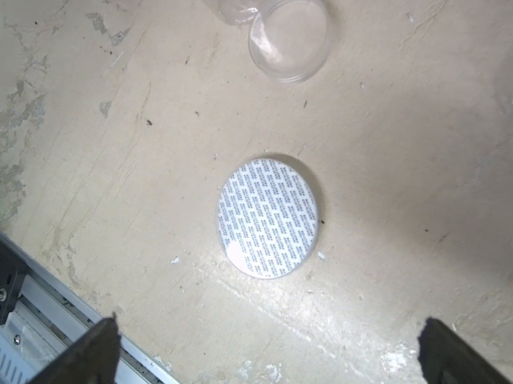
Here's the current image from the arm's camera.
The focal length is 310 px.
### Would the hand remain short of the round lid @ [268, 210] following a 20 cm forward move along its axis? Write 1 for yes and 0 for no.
0

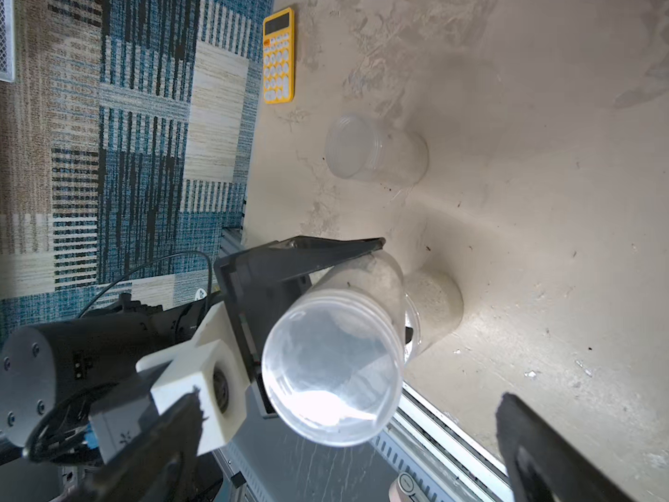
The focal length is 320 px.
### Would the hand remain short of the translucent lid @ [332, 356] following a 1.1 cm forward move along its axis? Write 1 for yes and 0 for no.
1

